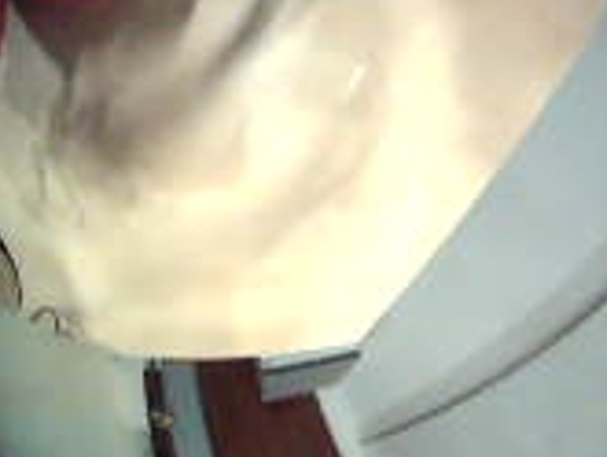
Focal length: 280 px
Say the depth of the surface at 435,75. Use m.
Somewhere near 0.12 m.
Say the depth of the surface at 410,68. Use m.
Somewhere near 0.12 m.
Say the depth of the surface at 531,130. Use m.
Somewhere near 0.48 m.
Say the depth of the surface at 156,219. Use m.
Somewhere near 0.17 m.
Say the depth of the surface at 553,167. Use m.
Somewhere near 0.44 m.
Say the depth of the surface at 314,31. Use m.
Somewhere near 0.10 m.
